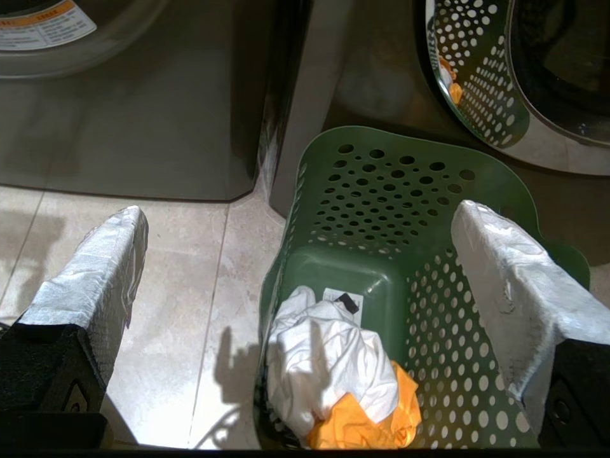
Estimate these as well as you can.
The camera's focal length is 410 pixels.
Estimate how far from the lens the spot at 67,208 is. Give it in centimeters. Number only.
69.3

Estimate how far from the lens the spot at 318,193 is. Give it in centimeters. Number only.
56.8

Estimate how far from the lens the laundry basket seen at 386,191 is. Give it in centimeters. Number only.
56.9

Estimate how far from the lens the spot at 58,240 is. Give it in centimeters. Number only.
66.8

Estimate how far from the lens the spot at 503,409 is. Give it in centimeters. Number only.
44.2

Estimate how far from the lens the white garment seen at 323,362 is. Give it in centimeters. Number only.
52.1

